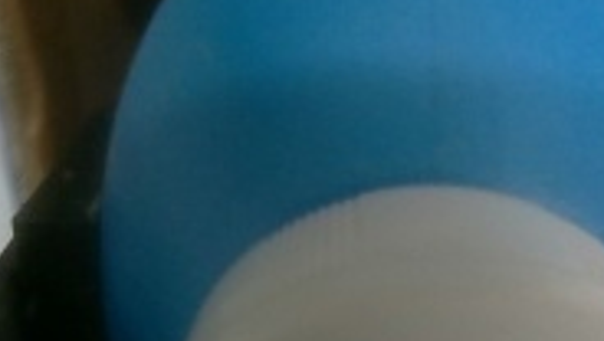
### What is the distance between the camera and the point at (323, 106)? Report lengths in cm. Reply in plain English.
In this image, the depth of the point at (323, 106) is roughly 7.7 centimetres.

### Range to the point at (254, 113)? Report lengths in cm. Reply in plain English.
From where the picture was taken, the point at (254, 113) is about 7.9 centimetres away.

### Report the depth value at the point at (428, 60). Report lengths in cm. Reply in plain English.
The estimated depth of the point at (428, 60) from the camera is 7.7 centimetres.

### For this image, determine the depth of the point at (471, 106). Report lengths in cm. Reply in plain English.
The camera is separated from the point at (471, 106) by 7.6 centimetres.

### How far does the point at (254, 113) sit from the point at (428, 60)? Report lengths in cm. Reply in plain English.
The straight-line distance between the point at (428, 60) and the point at (254, 113) is 2.0 centimetres.

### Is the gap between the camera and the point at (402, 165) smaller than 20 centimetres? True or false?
true

